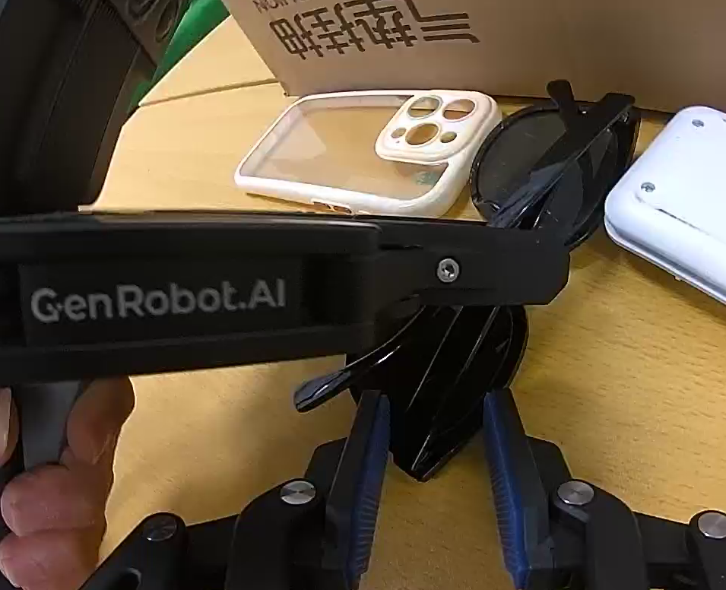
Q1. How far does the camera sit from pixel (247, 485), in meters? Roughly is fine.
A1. 0.16 meters.

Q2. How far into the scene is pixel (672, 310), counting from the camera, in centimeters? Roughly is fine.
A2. 11 centimeters.

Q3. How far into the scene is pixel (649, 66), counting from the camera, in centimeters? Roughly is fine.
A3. 13 centimeters.

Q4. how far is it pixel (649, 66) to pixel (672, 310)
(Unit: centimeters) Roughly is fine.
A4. 9 centimeters.

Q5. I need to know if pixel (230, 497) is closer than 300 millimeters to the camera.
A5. Yes.

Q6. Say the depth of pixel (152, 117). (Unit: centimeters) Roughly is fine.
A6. 50 centimeters.

